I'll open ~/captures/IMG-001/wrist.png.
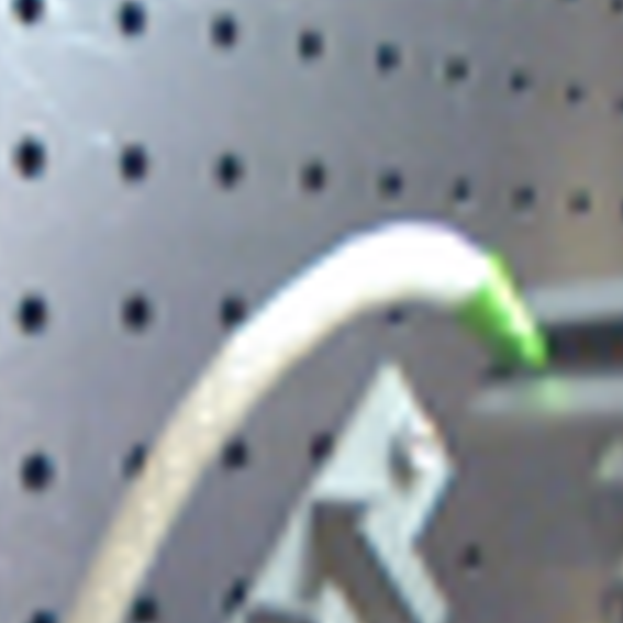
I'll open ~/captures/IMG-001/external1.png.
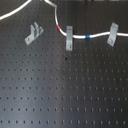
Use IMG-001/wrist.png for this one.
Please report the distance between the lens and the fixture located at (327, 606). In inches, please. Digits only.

9.6

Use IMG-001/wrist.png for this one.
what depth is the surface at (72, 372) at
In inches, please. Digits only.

9.4

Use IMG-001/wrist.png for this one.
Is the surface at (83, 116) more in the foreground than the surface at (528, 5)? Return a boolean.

true

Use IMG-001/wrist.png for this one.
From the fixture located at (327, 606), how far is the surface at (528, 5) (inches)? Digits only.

6.1

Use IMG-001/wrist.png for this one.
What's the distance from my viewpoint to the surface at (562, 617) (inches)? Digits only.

12.9

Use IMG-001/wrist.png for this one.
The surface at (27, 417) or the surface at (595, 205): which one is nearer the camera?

surface at (27, 417)

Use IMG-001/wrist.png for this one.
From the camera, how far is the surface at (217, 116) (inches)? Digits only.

10.4

